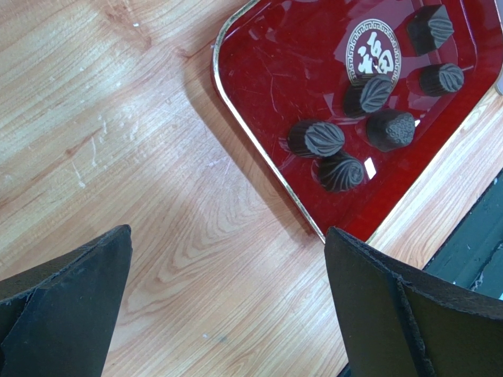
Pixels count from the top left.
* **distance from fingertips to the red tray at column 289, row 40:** 13 cm
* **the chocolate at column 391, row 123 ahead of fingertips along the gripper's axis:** 11 cm
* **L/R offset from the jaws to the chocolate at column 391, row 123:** 11 cm to the right
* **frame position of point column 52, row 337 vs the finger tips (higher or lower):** lower
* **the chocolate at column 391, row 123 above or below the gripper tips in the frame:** above
